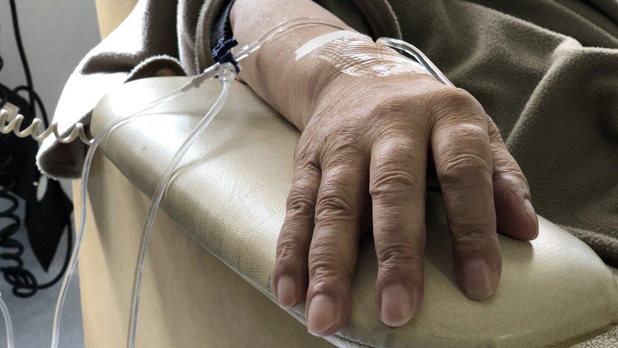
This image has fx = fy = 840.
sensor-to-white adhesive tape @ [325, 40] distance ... 46 cm
